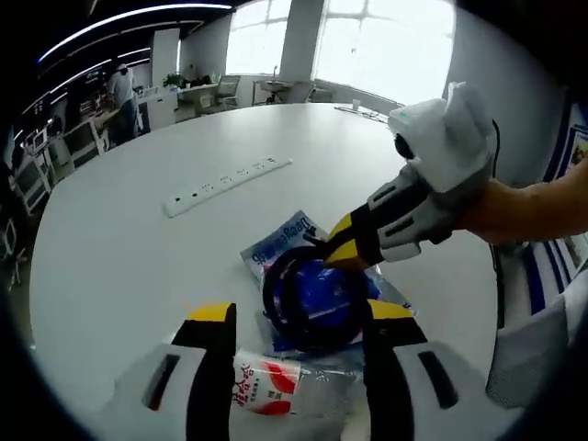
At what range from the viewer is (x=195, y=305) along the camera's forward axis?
175 mm

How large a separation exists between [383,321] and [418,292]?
196 millimetres

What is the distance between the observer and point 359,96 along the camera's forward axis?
200.8cm

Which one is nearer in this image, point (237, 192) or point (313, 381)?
point (313, 381)

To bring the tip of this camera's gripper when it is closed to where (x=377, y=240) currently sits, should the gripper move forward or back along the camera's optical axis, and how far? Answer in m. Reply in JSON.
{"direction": "forward", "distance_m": 0.036}

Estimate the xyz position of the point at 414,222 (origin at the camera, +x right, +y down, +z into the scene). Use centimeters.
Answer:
(9.0, 0.4, 13.2)

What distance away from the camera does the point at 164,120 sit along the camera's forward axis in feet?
6.611

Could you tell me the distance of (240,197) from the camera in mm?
322

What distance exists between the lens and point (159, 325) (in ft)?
0.475

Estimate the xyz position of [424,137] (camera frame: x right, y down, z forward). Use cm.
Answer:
(7.8, -5.1, 9.6)

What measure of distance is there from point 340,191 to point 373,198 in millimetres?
193

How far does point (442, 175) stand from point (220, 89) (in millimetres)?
3238

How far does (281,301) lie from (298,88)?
5.532 ft

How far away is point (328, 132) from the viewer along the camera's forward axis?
0.676 metres

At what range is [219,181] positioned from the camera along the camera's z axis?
34.9 cm

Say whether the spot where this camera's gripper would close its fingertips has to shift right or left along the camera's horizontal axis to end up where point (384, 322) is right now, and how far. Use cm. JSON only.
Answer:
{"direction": "right", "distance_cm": 4.5}

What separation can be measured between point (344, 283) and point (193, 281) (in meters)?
0.173

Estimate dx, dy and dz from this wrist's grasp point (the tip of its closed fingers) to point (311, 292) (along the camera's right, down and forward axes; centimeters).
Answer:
(1.5, 2.4, 6.0)

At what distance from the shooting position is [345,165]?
475 millimetres

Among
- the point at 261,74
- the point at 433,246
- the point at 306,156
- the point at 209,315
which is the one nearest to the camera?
the point at 209,315

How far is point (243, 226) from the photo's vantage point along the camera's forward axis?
274 millimetres

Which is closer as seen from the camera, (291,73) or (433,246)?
(433,246)

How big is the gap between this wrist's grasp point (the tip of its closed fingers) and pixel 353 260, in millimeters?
67

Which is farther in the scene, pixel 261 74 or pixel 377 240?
pixel 261 74

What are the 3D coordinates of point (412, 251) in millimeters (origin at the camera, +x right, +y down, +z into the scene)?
(89, 26, 132)

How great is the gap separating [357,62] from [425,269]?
261.5cm

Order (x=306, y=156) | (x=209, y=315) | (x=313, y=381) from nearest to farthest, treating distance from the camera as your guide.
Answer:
(x=209, y=315) < (x=313, y=381) < (x=306, y=156)
